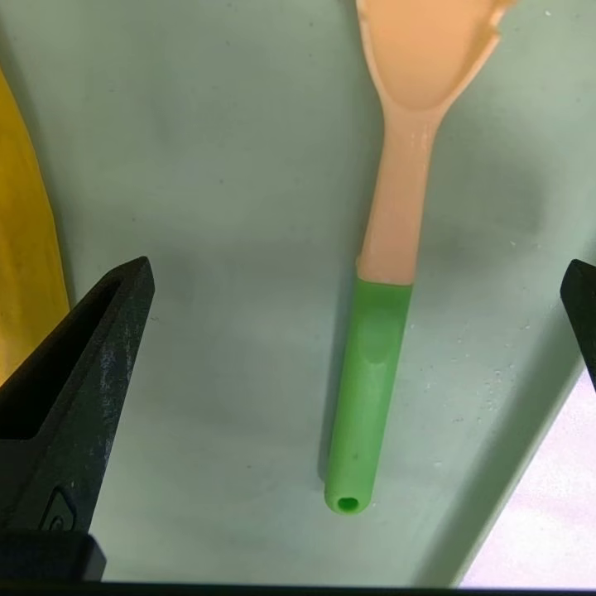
camera range to the green handle = 5 in
